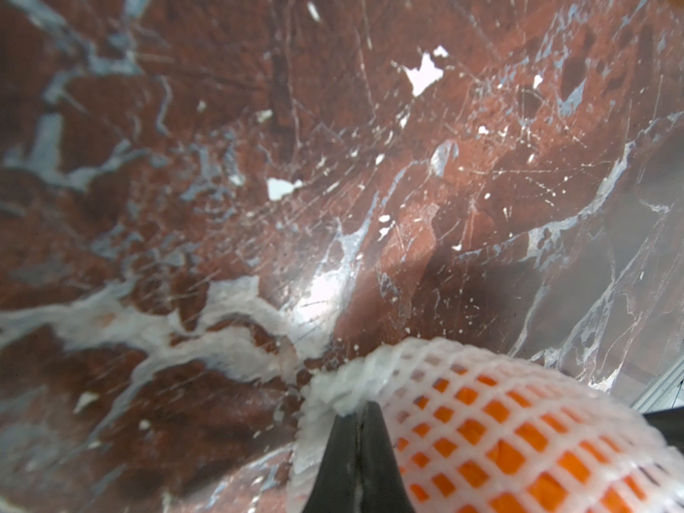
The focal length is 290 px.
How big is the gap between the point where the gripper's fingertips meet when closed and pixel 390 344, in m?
0.03

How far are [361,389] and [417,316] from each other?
0.104 feet

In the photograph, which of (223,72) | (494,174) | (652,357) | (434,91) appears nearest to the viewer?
(223,72)

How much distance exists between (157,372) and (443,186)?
93 mm

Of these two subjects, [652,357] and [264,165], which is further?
[652,357]

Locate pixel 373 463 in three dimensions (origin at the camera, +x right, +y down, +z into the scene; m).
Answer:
(0.008, 0.046, 0.068)

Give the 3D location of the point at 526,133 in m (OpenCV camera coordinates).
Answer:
(0.069, -0.043, 0.103)

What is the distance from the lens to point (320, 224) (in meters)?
0.08

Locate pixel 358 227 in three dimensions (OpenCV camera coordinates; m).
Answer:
(0.005, -0.008, 0.084)

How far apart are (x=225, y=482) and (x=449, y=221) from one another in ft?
0.35

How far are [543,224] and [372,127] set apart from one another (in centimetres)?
9.9

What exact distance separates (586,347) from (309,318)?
215 mm

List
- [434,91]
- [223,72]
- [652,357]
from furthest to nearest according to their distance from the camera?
[652,357]
[434,91]
[223,72]

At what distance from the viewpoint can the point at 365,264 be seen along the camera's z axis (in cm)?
8.8

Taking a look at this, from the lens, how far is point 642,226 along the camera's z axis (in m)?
0.18

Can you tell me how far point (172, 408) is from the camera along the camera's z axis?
0.07 meters

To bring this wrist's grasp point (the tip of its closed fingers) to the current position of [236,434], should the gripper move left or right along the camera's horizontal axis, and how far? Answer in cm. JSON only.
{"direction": "left", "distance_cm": 3.7}

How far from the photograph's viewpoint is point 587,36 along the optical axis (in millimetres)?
103

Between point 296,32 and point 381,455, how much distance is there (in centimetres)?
9.4

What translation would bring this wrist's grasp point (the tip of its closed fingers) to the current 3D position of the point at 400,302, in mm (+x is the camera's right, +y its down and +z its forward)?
(15, -35, 4)

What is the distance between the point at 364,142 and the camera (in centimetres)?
7.7

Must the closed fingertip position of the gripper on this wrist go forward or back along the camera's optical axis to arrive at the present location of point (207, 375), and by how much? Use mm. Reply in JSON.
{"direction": "back", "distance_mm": 18}

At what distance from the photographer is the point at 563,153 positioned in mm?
117

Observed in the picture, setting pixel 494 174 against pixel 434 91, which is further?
pixel 494 174

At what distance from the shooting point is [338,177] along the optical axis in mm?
76

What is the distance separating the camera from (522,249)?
123mm
